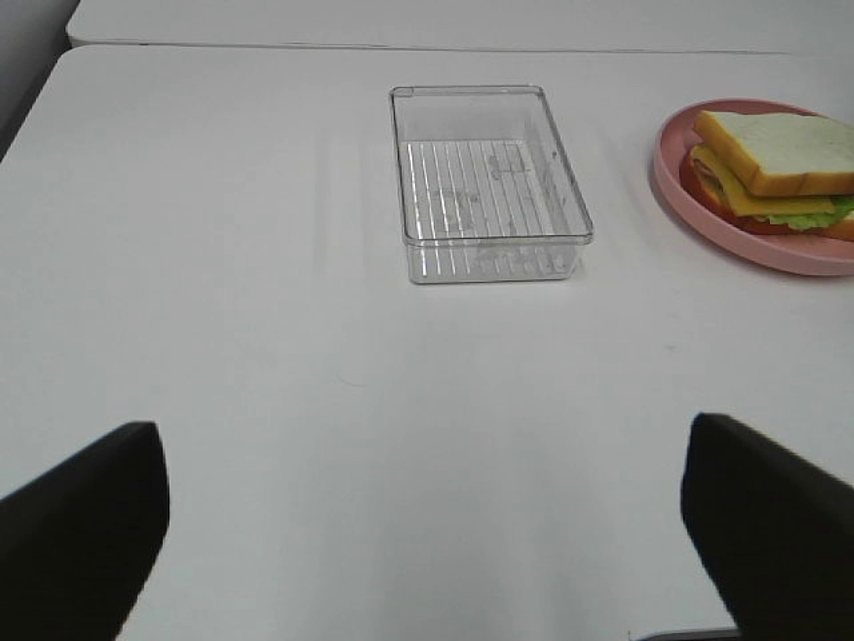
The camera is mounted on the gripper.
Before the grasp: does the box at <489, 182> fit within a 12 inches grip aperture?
yes

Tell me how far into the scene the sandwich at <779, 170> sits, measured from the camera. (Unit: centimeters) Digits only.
49.4

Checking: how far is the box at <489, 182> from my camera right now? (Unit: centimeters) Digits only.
56.1

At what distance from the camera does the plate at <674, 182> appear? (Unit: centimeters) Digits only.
53.2

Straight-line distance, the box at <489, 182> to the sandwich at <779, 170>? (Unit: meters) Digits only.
0.220

